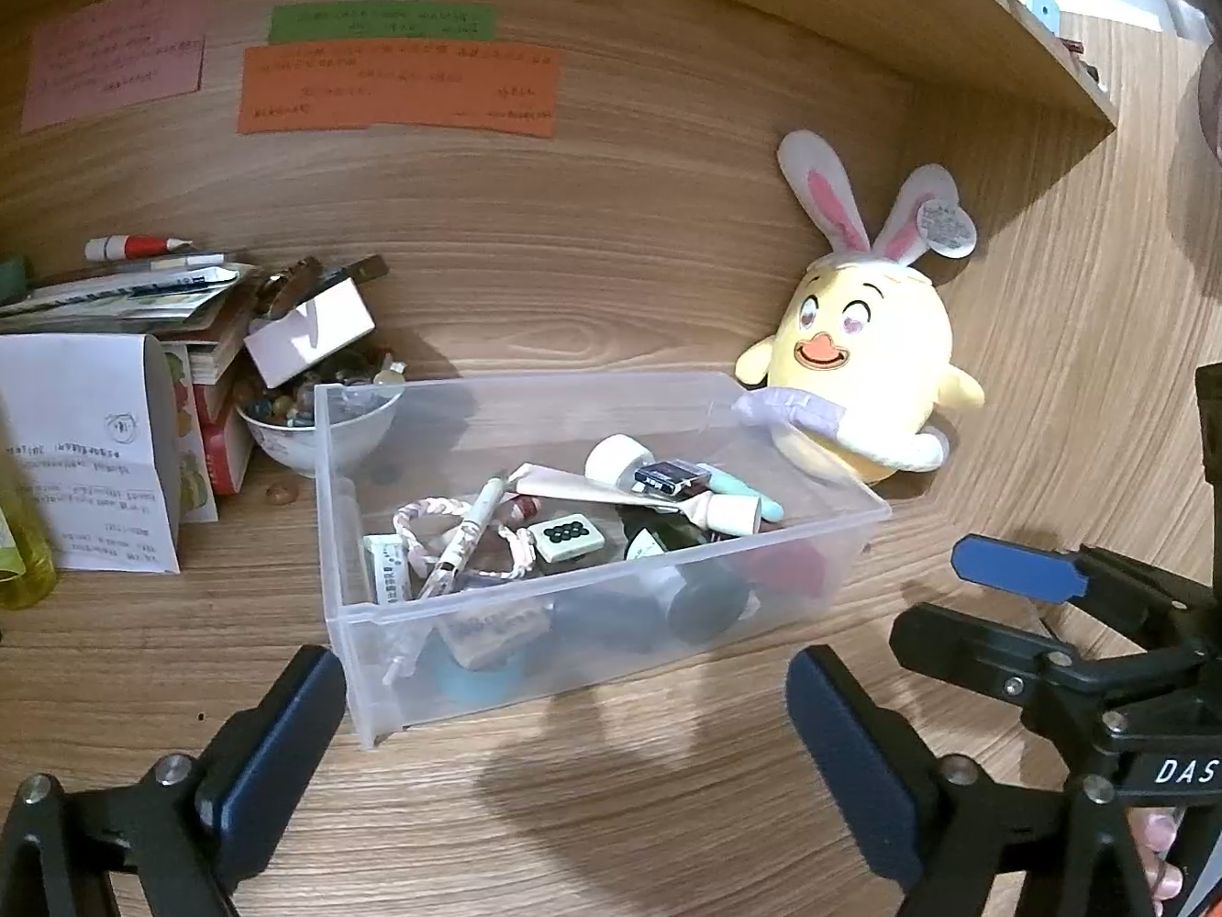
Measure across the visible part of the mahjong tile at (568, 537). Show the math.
True span ≈ 3.6 cm
Edge pixels: (535, 548), (599, 528)
Span in the image = √((599 - 535)² + (548 - 528)²) = 67 px
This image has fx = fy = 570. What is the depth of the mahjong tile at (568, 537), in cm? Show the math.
Depth = focal length × true span / span in the image = 570 × 3.6 / 67 = 30.6 cm
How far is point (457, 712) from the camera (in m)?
0.208
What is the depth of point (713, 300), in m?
0.427
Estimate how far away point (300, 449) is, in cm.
29.0
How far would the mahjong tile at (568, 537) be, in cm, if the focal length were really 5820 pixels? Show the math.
Depth = focal length × true span / span in the image = 5820 × 3.6 / 67 = 312.7 cm
